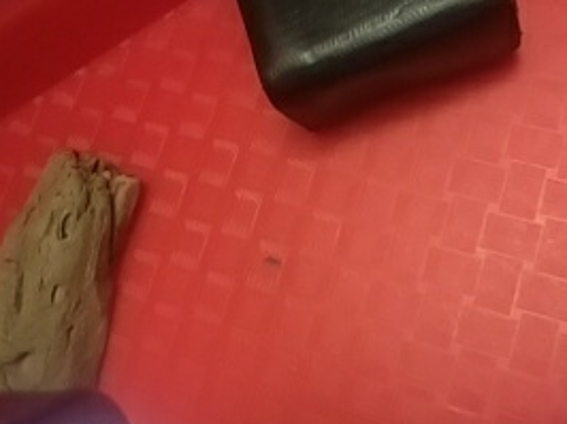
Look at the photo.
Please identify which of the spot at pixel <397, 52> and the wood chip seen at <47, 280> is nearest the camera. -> spot at pixel <397, 52>
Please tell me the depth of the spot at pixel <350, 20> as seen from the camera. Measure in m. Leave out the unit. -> 0.113
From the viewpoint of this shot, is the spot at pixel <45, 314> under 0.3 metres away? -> yes
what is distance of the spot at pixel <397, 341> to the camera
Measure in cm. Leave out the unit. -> 11.8
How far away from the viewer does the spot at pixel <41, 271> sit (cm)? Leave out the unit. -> 13.6
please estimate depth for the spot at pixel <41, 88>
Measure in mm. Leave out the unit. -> 154
